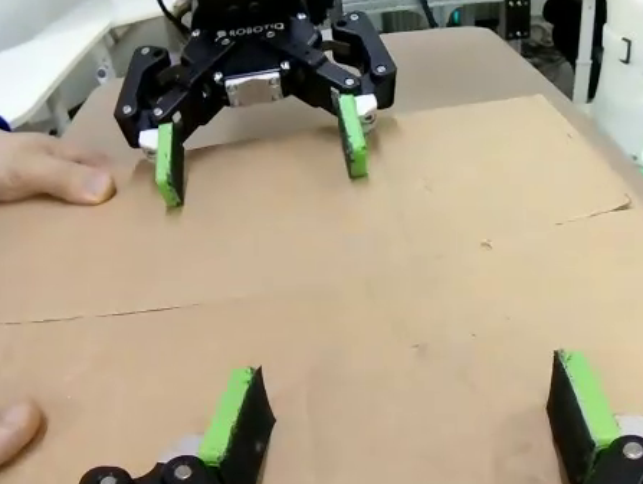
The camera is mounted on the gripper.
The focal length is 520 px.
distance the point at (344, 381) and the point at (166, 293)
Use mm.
91

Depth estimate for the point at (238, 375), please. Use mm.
133

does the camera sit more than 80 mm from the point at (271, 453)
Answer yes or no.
yes

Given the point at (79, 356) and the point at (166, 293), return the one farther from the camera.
point at (166, 293)

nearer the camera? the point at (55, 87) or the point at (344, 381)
point at (344, 381)

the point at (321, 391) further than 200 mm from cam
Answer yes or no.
no

